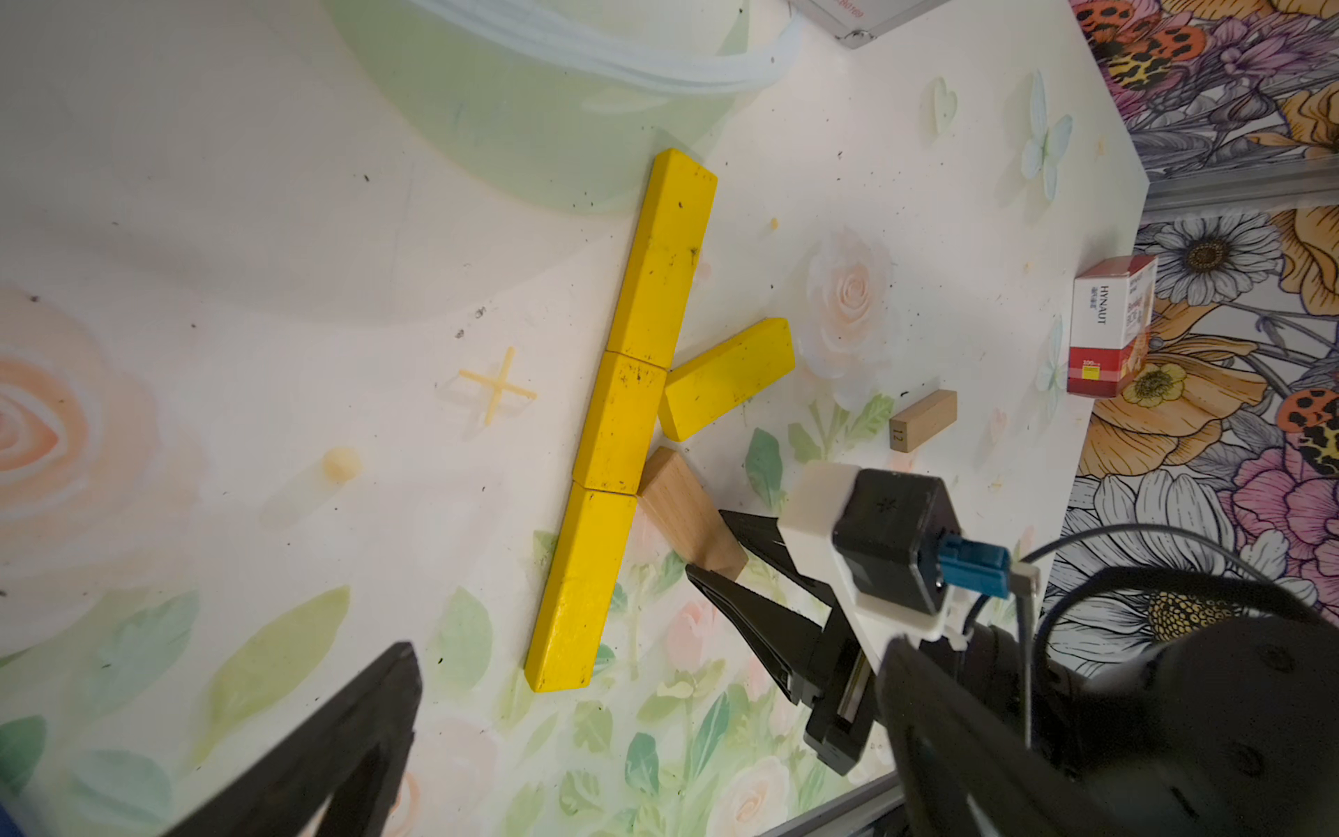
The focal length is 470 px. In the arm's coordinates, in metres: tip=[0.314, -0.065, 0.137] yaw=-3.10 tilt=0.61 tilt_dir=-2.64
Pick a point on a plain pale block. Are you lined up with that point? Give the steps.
Plain pale block: pixel (676, 503)
Going straight down, the gripper lands at: (495, 473)
Gap right in the image ~ 0.088 m
Gap up in the image ~ -0.030 m
Image right, in the arm's axes = (cos(yaw), sin(yaw)) = (cos(-3.10), sin(-3.10)) = (-0.999, -0.042)
Image up, in the arm's axes = (-sin(yaw), cos(yaw)) = (0.042, -0.999)
Move = gap right * image right + gap up * image up = 0.088 * (-0.999, -0.042) + (-0.030) * (0.042, -0.999) = (-0.089, 0.026) m
New position = tip + move = (0.314, -0.065) + (-0.089, 0.026) = (0.225, -0.039) m
Distance to move = sqrt((-0.089)**2 + 0.026**2) = 0.093 m
Lined up (within 0.02 m)? 0.093 >= 0.02, so no
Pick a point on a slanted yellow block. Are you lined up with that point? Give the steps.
Slanted yellow block: pixel (681, 190)
Going straight down, the gripper lands at: (495, 473)
Gap right in the image ~ 0.090 m
Gap up in the image ~ 0.114 m
Image right, in the arm's axes = (cos(yaw), sin(yaw)) = (cos(-3.10), sin(-3.10)) = (-0.999, -0.042)
Image up, in the arm's axes = (-sin(yaw), cos(yaw)) = (0.042, -0.999)
Move = gap right * image right + gap up * image up = 0.090 * (-0.999, -0.042) + 0.114 * (0.042, -0.999) = (-0.085, -0.118) m
New position = tip + move = (0.314, -0.065) + (-0.085, -0.118) = (0.229, -0.183) m
Distance to move = sqrt((-0.085)**2 + (-0.118)**2) = 0.145 m
Lined up (within 0.02 m)? 0.145 >= 0.02, so no
